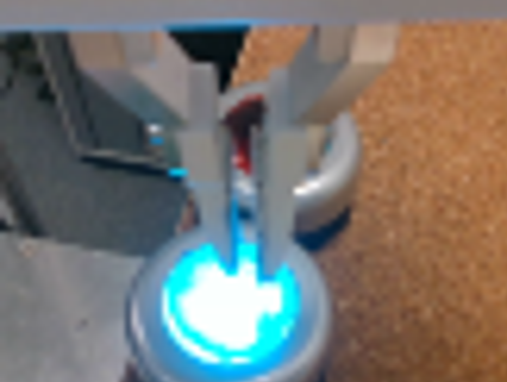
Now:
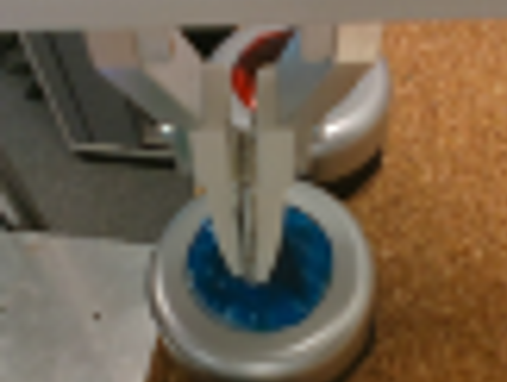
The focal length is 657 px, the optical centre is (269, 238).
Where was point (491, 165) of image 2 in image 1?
[448, 230]
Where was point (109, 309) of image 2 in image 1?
[96, 319]
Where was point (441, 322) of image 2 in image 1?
[386, 374]
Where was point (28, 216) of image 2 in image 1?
[26, 221]
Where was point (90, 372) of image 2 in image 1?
[72, 379]
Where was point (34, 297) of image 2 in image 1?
[24, 300]
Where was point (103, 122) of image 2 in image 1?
[109, 128]
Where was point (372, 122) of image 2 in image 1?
[339, 186]
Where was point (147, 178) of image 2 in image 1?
[148, 187]
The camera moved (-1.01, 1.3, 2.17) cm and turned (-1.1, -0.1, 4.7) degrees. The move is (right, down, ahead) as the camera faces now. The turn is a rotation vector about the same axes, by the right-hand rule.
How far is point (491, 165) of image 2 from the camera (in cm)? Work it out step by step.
In image 1: (448, 230)
Lens distortion: small
Without the rotation = (448, 230) rotated by (1.1, 0.1, -4.7) degrees = (448, 203)
Disparity in x = 448 − 491 = -43 px
Pixels from centre = 448 − 269 = 179 px
Depth = (focal length × move right − pixels from centre × move ahead) / disparity = (657 × (-1.01) − 179 × 2.17) / (-43) = (-663.57 − 388.43) / (-43) = -1052 / (-43) = 24.5 cm
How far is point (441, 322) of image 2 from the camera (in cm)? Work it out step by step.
In image 1: (386, 374)
Lens distortion: small
Without the rotation = (386, 374) rotated by (1.1, 0.1, -4.7) degrees = (397, 351)
Disparity in x = 397 − 441 = -44 px
Pixels from centre = 397 − 269 = 128 px
Depth = (focal length × move right − pixels from centre × move ahead) / disparity = (657 × (-1.01) − 128 × 2.17) / (-44) = (-663.57 − 277.76) / (-44) = -941.33 / (-44) = 21.4 cm
